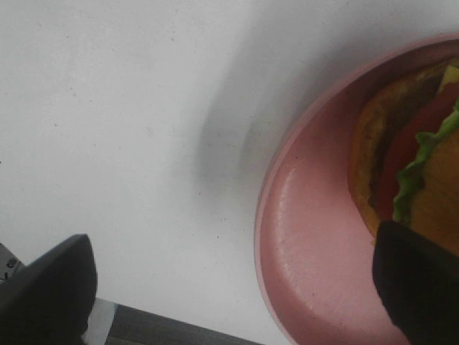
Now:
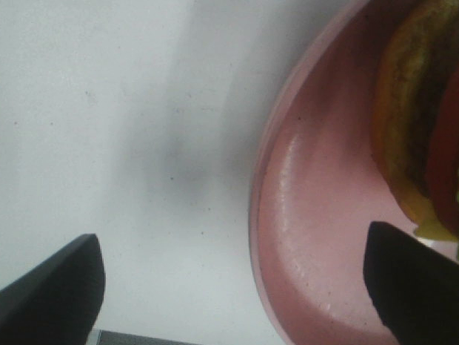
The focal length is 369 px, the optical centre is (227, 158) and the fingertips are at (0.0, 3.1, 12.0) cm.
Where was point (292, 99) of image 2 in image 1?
[292, 143]
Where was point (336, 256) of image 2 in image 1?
[319, 265]
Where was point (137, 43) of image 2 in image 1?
[186, 97]
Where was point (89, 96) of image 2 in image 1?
[149, 130]
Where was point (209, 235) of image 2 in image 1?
[223, 239]
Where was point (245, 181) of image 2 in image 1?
[253, 200]
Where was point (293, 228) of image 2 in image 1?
[287, 239]
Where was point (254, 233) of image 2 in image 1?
[258, 238]
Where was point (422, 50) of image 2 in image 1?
[382, 119]
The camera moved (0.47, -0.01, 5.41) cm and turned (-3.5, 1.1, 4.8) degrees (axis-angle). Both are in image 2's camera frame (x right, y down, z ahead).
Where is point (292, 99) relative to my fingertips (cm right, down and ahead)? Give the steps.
Match in image 1: (292, 143)
Lens distortion: small
Corrected for the turn = (292, 143) rotated by (3.5, -1.1, -4.8) degrees = (283, 115)
Parallax in y = 115 − 99 = 16 px
Pixels from centre = 115 − 158 = -43 px
Depth = (focal length × move down − pixels from centre × move ahead) ÷ parallax = (369 × (-0.01) − (-43) × 5.41) ÷ 16 = (-3.69 − (-232.63)) ÷ 16 = 228.94 ÷ 16 = 14.3 cm
Right of the camera = (x − centre x) × depth ÷ focal length = (292 − 227) × 14.3 ÷ 369 = 2.5 cm
Down from the camera = (y − centre y) × depth ÷ focal length = (99 − 158) × 14.3 ÷ 369 = -2.3 cm
Offset = (right, down, depth) − fingertips = (2.5, -2.3, 14.3) − (0.0, 3.1, 12.0) = (2.5, -5.4, 2.3) cm
Would the fingertips close on that exact spot? no
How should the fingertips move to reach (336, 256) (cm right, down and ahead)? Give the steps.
Match in image 1: (319, 265)
Lens distortion: small
Corrected for the turn = (319, 265) rotated by (3.5, -1.1, -4.8) degrees = (318, 233)
Parallax in y = 233 − 256 = -23 px
Pixels from centre = 233 − 158 = 75 px
Depth = (focal length × move down − pixels from centre × move ahead) ÷ parallax = (369 × (-0.01) − 75 × 5.41) ÷ (-23) = (-3.69 − 405.75) ÷ (-23) = -409.44 ÷ (-23) = 17.8 cm
Right of the camera = (x − centre x) × depth ÷ focal length = (336 − 227) × 17.8 ÷ 369 = 5.3 cm
Down from the camera = (y − centre y) × depth ÷ focal length = (256 − 158) × 17.8 ÷ 369 = 4.7 cm
Offset = (right, down, depth) − fingertips = (5.3, 4.7, 17.8) − (0.0, 3.1, 12.0) = (5.3, 1.6, 5.8) cm
Would the fingertips close on that exact spot? no
